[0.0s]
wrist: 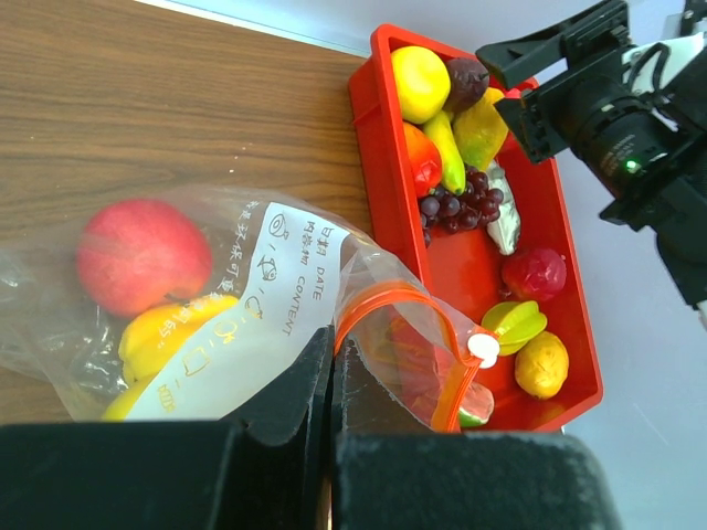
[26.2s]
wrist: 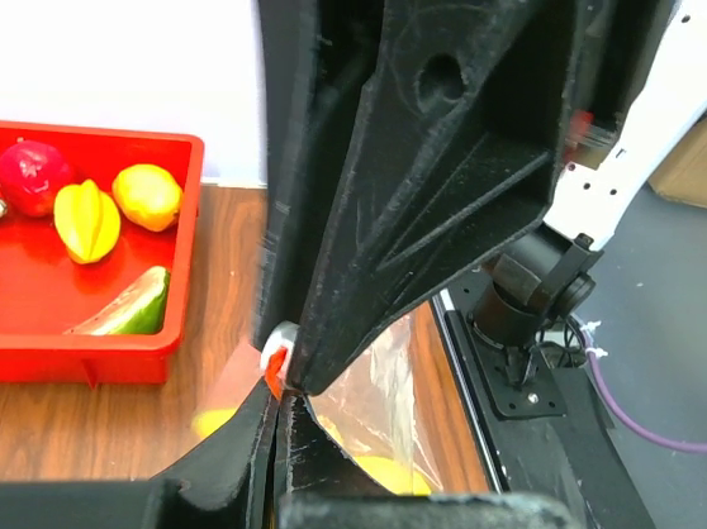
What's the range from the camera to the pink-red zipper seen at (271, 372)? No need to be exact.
129 mm.
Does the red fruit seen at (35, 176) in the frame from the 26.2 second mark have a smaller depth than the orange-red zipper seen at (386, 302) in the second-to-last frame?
Nope.
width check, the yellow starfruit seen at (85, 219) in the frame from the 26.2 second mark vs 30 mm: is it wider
Yep.
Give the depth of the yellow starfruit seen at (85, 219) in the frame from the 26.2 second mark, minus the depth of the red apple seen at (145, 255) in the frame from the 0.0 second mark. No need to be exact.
207 mm.
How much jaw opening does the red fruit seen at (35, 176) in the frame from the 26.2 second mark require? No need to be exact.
62 mm.
